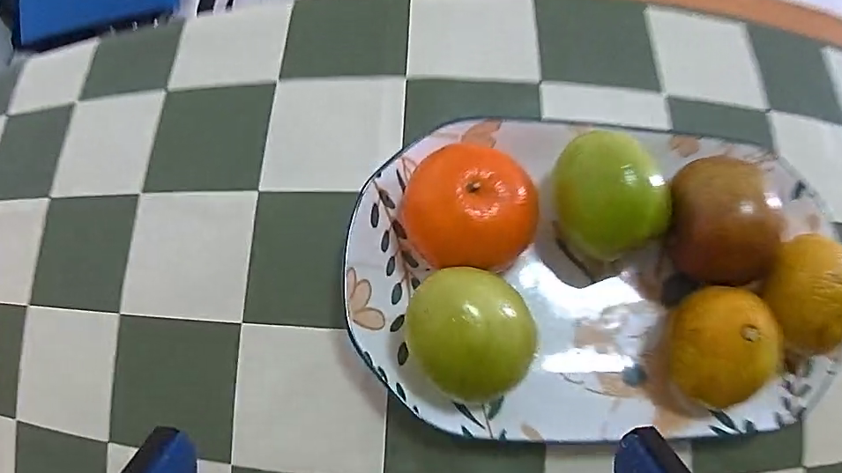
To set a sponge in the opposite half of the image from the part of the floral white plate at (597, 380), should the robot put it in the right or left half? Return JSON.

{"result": "left"}

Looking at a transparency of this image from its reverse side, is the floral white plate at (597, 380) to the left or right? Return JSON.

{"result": "left"}

